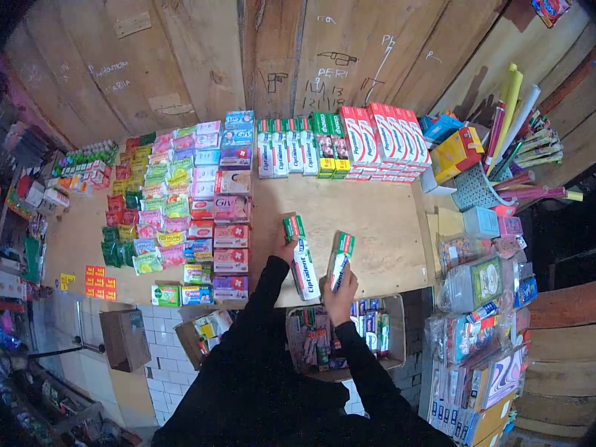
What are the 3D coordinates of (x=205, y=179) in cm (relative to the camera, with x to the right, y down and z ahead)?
(-28.4, -13.5, 65.1)

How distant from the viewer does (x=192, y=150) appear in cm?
67.6

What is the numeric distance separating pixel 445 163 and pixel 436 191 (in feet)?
0.372

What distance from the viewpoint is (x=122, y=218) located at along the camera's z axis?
1.916 feet

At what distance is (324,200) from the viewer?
0.704 m

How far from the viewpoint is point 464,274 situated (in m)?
0.564

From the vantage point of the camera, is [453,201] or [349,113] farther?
[453,201]

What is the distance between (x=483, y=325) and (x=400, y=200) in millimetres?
566

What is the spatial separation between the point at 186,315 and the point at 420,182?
4.851 ft

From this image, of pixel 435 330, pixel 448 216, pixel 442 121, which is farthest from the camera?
pixel 448 216

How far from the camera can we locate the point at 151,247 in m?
0.579

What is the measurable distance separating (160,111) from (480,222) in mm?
1242

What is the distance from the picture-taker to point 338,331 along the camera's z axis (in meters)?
0.529

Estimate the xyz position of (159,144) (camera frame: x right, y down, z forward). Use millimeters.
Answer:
(-492, -278, 663)

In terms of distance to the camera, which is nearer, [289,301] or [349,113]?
[289,301]

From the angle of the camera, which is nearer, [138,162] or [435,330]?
[435,330]

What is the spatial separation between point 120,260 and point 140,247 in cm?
10.0

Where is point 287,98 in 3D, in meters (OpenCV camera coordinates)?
(-0.039, -0.435, 0.711)

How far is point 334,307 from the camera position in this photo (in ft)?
1.798

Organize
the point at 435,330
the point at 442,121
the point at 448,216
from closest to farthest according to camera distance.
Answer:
the point at 435,330, the point at 442,121, the point at 448,216

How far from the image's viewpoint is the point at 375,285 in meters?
0.655

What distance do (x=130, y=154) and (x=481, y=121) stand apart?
1.474 metres

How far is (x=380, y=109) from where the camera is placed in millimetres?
666
